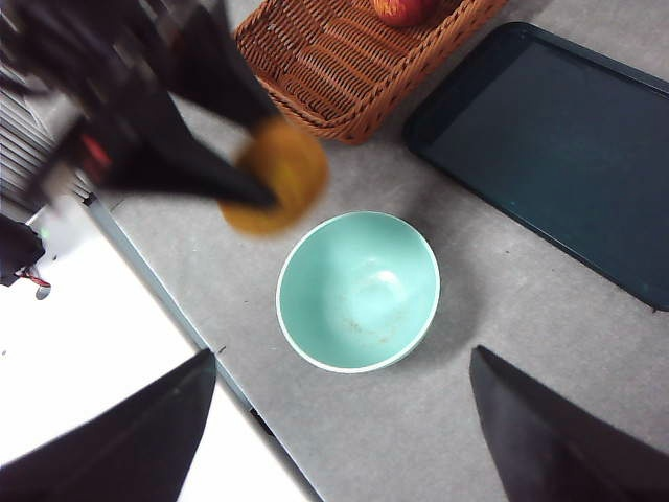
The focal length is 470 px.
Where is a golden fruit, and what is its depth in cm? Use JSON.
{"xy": [274, 179], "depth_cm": 21.8}
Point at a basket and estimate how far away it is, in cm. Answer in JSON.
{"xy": [336, 64], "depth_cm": 48.5}
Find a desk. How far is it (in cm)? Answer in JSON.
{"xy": [503, 346], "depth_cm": 34.0}
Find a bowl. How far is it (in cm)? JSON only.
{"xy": [356, 292], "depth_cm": 38.5}
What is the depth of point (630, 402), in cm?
30.3
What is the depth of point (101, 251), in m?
0.49
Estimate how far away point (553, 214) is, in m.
0.36
